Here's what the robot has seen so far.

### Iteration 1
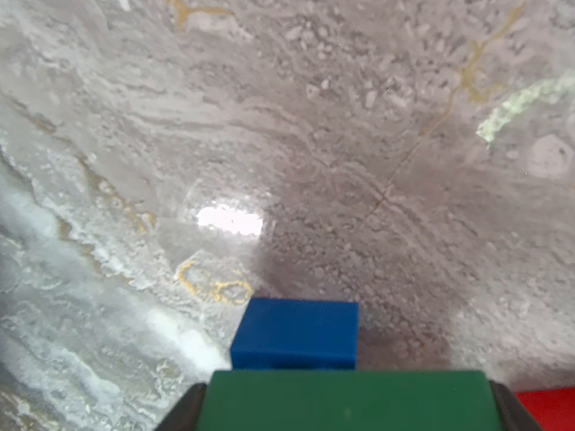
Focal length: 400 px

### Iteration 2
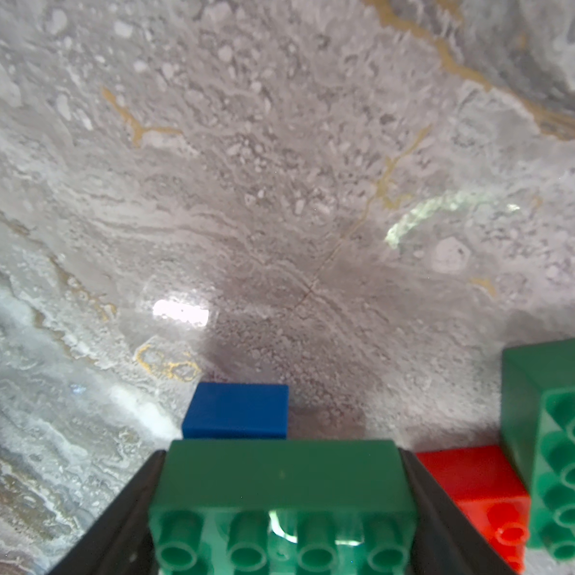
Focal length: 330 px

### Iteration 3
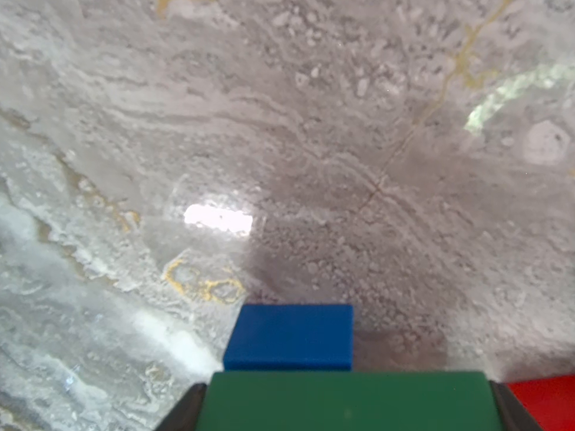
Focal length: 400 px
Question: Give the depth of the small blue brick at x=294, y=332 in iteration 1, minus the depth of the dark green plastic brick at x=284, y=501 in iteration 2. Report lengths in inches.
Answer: 1

